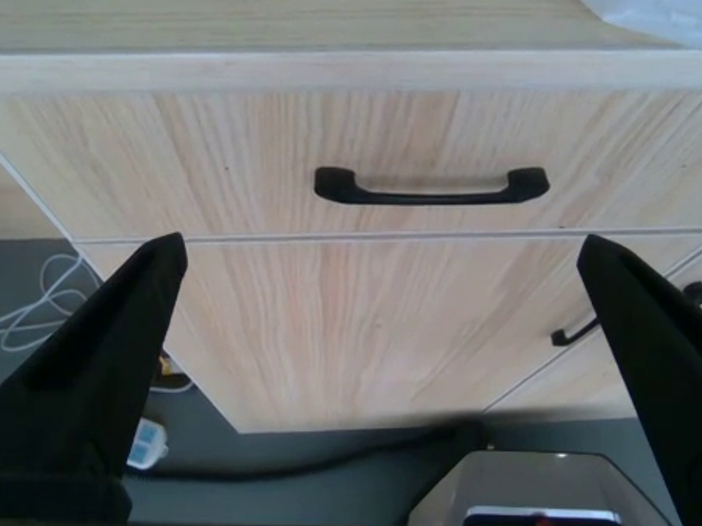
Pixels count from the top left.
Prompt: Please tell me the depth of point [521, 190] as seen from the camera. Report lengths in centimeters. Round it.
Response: Approximately 28 cm.

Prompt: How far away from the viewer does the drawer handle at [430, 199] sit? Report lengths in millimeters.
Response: Estimated at 276 mm.

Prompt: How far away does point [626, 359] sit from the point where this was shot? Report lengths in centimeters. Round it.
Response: The depth is 11 cm.

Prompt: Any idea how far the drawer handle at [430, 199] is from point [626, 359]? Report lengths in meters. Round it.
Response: Best guess: 0.18 m.

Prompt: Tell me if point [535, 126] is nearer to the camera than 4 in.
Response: No.

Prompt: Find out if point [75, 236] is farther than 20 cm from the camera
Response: Yes.

